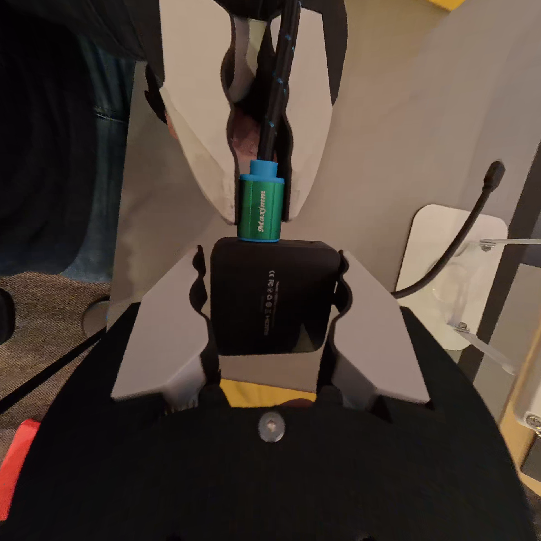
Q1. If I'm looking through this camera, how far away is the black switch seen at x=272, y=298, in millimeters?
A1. Around 106 millimeters.

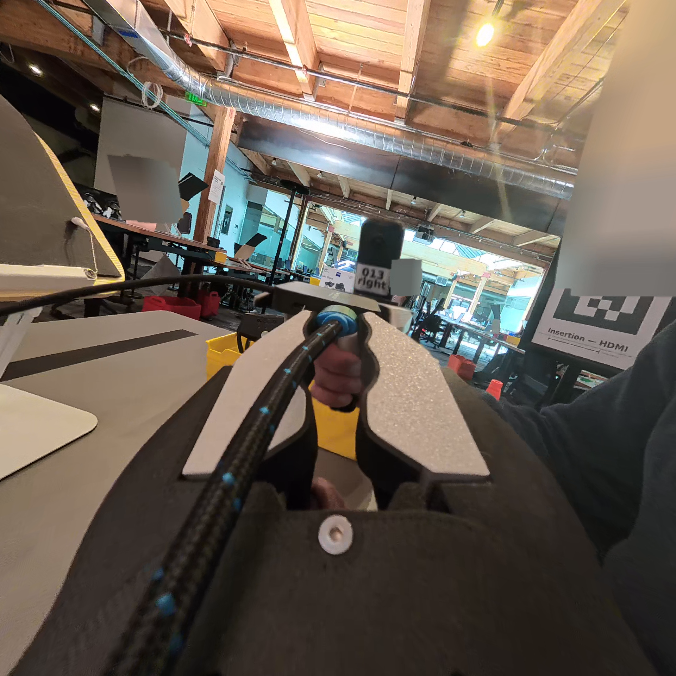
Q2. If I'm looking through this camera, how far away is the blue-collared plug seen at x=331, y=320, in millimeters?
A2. Around 124 millimeters.

